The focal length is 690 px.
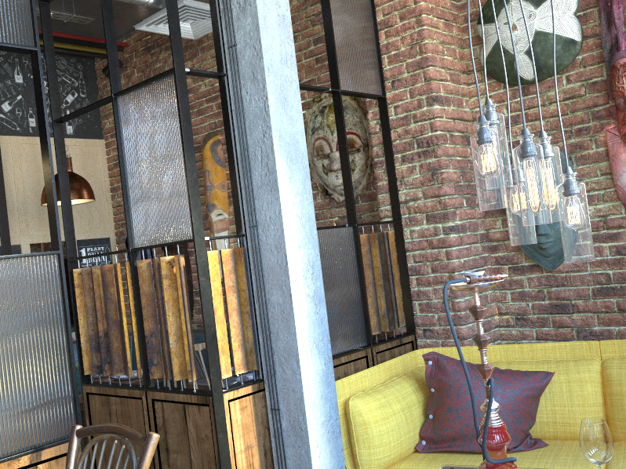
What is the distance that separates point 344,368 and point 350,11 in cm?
180

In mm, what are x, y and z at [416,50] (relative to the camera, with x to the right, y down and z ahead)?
(523, -941, 3566)

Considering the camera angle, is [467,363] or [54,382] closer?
[54,382]

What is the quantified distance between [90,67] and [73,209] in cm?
132

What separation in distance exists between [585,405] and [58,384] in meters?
2.18

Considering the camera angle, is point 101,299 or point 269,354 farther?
point 101,299

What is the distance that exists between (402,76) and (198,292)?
255 cm

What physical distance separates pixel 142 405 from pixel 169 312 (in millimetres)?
468

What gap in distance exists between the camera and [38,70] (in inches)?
86.7

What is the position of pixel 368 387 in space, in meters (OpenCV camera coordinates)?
(0.25, 0.68, 3.12)

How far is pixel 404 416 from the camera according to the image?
3.03 metres

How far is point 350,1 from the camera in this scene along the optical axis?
3.57 metres

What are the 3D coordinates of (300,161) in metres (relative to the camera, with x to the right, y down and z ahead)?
(-0.05, -0.30, 2.78)

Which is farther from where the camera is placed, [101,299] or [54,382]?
[101,299]

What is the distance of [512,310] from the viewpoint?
12.2 feet

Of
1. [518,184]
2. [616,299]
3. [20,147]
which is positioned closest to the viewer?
[518,184]

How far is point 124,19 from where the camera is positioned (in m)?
5.41

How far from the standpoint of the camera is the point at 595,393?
120 inches

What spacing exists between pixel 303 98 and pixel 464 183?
4.53ft

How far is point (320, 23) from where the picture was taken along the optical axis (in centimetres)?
443

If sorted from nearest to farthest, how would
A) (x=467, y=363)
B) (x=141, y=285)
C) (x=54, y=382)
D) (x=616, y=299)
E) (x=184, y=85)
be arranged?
(x=54, y=382) → (x=184, y=85) → (x=141, y=285) → (x=467, y=363) → (x=616, y=299)

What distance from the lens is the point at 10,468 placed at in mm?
1999

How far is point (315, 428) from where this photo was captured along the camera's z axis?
8.82ft
